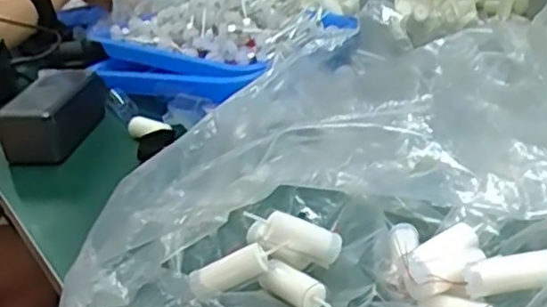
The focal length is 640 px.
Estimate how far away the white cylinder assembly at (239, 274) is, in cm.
39.9
